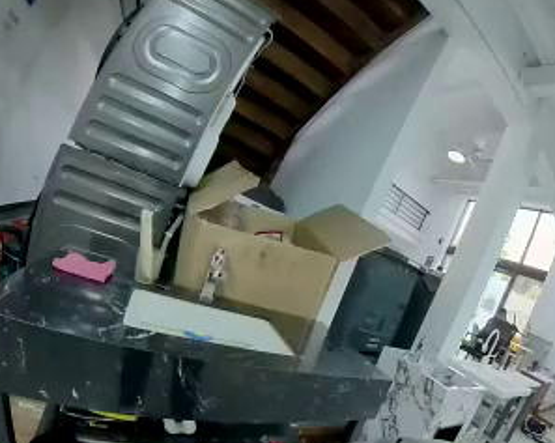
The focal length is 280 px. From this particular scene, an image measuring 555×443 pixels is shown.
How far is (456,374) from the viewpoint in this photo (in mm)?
1165

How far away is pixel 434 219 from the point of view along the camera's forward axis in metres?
5.09

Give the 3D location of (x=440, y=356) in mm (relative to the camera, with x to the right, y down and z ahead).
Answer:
(937, 786, 1346)

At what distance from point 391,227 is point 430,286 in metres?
3.54

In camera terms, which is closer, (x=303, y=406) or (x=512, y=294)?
(x=303, y=406)

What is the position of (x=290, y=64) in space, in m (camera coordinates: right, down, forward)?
(0.035, -1.145, 2.107)

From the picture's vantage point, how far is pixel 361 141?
1.74 meters

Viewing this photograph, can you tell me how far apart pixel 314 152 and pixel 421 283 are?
1329mm

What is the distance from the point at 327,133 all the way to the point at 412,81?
83.0 cm

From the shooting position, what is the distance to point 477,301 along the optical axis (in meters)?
1.49

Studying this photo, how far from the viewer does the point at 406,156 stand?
4.739 ft

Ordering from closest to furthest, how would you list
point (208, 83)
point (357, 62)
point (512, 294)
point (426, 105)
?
1. point (208, 83)
2. point (426, 105)
3. point (357, 62)
4. point (512, 294)

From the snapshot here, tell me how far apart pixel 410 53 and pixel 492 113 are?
1746 millimetres

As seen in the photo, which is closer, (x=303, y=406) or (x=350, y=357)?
(x=303, y=406)

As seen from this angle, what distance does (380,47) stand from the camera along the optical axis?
70.59 inches

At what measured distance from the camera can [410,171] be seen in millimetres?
5167

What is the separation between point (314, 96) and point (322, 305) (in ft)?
5.45

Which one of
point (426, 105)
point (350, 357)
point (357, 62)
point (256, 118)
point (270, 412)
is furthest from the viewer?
point (256, 118)

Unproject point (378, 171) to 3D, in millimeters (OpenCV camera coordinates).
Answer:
(498, -278, 1429)

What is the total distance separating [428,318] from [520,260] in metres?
4.90

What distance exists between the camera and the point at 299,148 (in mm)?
2737

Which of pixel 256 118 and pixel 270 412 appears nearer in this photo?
pixel 270 412

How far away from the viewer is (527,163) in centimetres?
151.5
